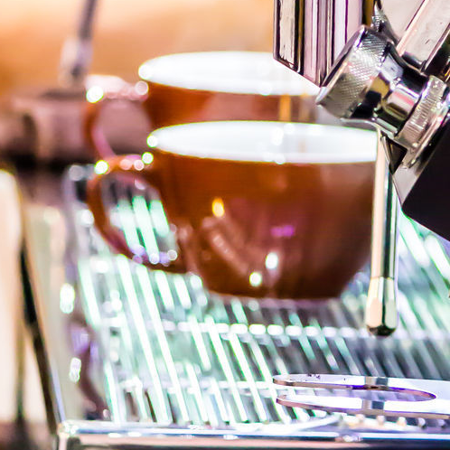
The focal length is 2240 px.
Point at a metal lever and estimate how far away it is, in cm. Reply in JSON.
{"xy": [383, 250], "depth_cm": 83.9}
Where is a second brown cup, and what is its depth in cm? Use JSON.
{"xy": [253, 205], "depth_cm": 100.3}
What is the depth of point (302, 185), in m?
0.997
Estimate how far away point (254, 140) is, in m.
1.113
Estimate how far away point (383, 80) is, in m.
0.782
